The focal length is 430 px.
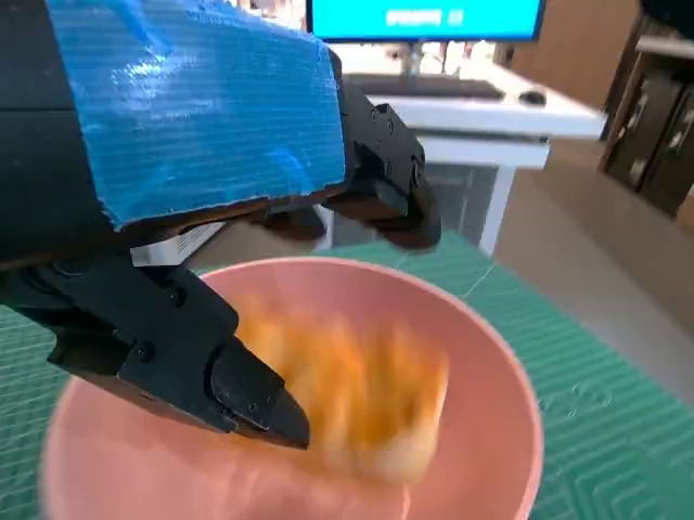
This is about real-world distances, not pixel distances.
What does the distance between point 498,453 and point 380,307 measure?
11.3cm

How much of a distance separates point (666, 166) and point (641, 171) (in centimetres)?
17.4

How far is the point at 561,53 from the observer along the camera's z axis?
10.312 ft

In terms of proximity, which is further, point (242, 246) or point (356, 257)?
point (242, 246)

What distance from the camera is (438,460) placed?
0.721 ft

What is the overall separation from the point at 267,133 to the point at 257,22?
1.7 centimetres

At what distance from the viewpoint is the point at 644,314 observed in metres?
1.643

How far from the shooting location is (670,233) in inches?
89.66

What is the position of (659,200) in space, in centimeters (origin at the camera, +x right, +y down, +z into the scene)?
(187.0, -36.9, 250.5)

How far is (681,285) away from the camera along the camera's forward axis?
1.828 meters

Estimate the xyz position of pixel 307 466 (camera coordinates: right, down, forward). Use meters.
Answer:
(-0.021, 0.111, 0.231)

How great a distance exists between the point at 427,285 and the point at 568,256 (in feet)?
6.592

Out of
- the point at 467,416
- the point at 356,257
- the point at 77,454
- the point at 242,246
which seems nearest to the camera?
the point at 77,454

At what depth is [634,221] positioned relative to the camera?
2394 millimetres

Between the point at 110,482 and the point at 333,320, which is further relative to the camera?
the point at 333,320

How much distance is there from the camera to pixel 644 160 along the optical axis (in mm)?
2624

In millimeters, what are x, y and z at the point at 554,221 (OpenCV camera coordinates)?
(1149, -227, 2327)

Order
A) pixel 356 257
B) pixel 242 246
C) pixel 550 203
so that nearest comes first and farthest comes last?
pixel 356 257 → pixel 242 246 → pixel 550 203

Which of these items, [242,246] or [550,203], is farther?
[550,203]

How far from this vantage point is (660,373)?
1.385 meters

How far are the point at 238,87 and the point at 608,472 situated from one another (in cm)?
29.9

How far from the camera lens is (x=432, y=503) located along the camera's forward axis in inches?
8.11

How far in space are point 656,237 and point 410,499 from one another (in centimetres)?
258.9
